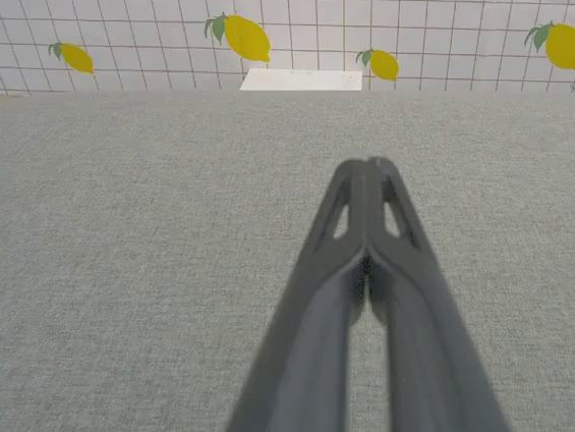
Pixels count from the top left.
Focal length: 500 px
**Question:** From this vantage point, how far off is pixel [21, 323]? (Unit: centimetres)
**Answer:** roughly 25.7cm

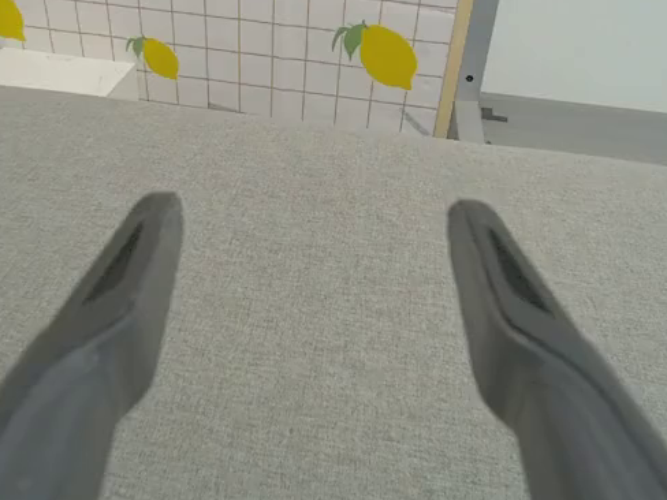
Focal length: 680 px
**Question:** From this vantage point, how far off is pixel [248, 70]? (Unit: centimetres)
**Answer:** roughly 94.8cm

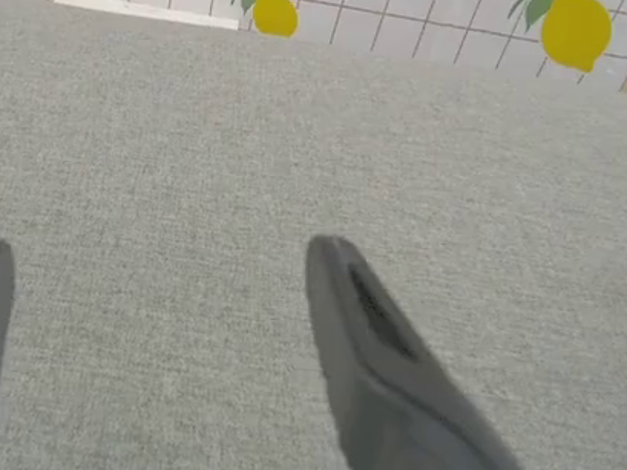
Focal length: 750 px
**Question:** From this vantage point, how far off is pixel [31, 461]? (Unit: centimetres)
**Answer:** roughly 16.6cm

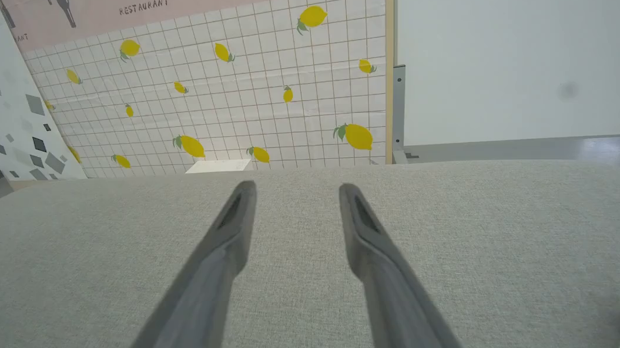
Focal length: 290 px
**Question:** From this vantage point, how far off is pixel [196, 145]? (Unit: centimetres)
**Answer:** roughly 101.3cm

